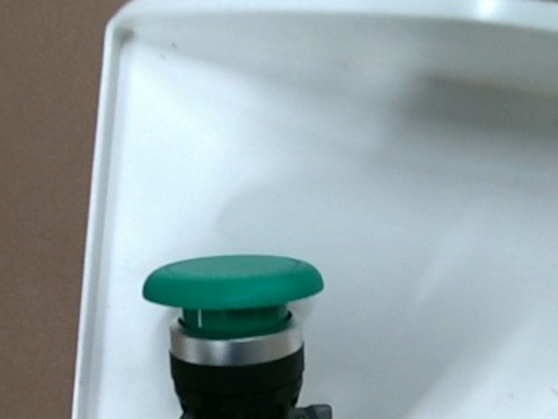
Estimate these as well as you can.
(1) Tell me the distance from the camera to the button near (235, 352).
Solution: 0.128 m
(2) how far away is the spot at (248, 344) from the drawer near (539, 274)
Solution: 0.147 m
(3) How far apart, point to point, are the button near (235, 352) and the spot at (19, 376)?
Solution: 0.169 m
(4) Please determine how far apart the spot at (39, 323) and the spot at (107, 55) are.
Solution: 0.113 m
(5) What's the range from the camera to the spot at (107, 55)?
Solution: 0.231 m
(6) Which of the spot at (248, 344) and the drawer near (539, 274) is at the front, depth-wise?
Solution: the spot at (248, 344)
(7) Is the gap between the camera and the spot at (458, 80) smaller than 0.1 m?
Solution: no
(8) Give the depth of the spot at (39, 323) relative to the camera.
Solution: 0.256 m
